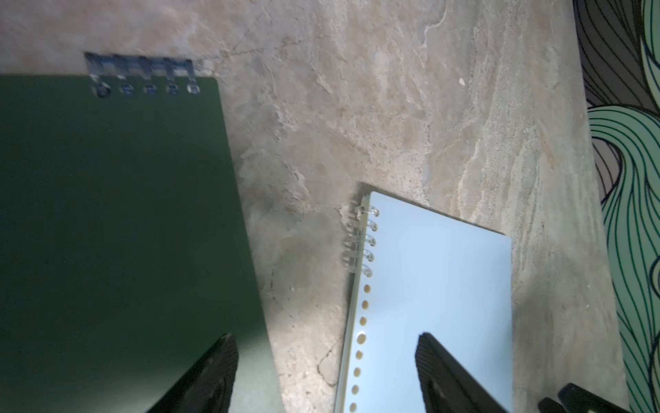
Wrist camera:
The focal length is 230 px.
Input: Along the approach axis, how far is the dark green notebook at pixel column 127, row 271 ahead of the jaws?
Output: Around 0.8 inches to go.
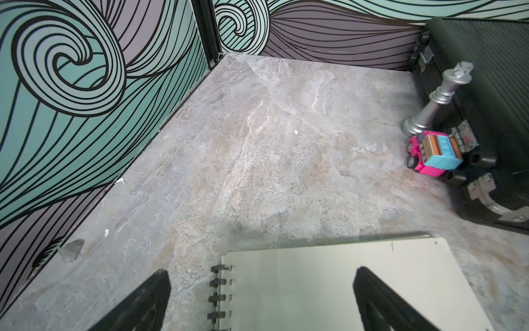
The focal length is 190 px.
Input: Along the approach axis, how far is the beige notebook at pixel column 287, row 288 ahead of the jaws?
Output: Around 1.1 inches to go.
